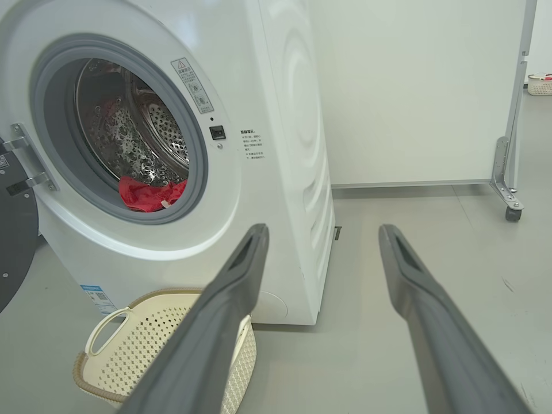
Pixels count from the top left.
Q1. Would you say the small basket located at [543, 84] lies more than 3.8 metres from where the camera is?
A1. No

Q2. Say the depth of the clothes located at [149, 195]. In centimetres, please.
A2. 65.5 centimetres

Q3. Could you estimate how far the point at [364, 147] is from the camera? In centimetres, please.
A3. 100.2 centimetres

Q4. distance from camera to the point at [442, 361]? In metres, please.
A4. 0.057 metres

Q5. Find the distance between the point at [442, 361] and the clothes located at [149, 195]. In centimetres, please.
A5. 67.9 centimetres

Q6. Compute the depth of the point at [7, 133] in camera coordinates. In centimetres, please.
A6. 55.5 centimetres

